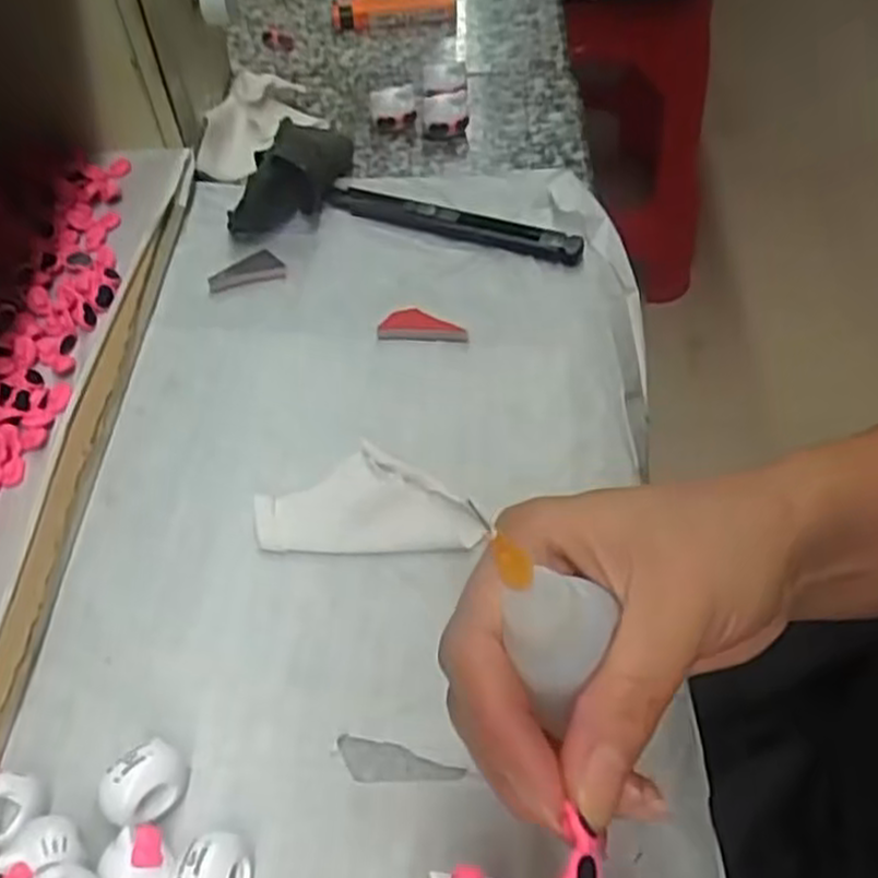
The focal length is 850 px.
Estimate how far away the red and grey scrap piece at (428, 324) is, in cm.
37.3
